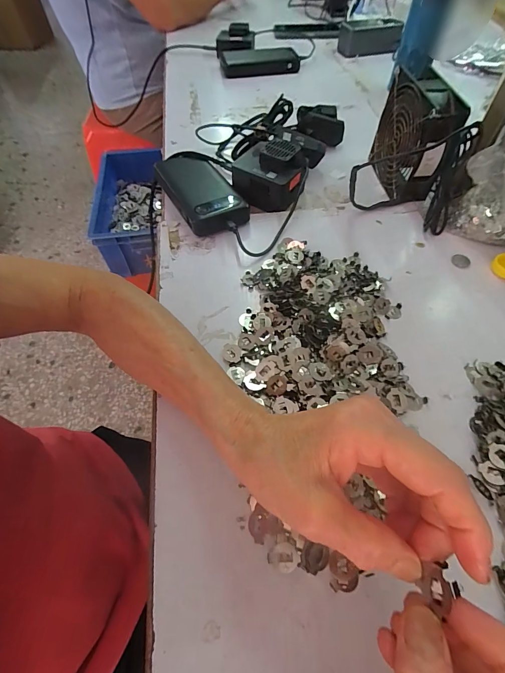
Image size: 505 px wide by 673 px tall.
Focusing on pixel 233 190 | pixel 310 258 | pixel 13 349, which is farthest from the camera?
pixel 13 349

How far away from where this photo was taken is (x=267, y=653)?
192 millimetres

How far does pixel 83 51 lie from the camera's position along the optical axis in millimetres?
950

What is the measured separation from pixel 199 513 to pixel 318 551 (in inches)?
3.29

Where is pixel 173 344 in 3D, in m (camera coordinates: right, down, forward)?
(-0.059, 0.006, 0.247)

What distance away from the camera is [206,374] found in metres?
0.22

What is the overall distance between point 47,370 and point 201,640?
1247 millimetres

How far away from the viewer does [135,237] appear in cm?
68.5

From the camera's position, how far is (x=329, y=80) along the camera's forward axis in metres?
0.75

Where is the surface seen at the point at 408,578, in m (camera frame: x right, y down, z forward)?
(0.072, 0.111, 0.153)

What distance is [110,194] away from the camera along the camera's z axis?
863mm

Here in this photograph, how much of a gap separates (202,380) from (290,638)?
16.1 cm

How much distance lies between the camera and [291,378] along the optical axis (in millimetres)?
275

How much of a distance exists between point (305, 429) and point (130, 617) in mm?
302

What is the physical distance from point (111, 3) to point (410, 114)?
94.5 centimetres

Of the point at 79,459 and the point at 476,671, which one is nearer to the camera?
the point at 476,671

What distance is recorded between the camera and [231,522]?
0.755 ft

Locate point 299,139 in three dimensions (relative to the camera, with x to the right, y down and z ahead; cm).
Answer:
(6.3, -26.3, 44.6)

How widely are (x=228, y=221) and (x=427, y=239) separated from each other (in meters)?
0.24

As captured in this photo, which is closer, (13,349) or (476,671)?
(476,671)

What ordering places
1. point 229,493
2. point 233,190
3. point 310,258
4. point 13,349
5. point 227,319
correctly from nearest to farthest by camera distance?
point 229,493 → point 227,319 → point 310,258 → point 233,190 → point 13,349

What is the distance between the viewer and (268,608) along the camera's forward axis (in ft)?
0.67

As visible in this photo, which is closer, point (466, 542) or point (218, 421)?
point (466, 542)
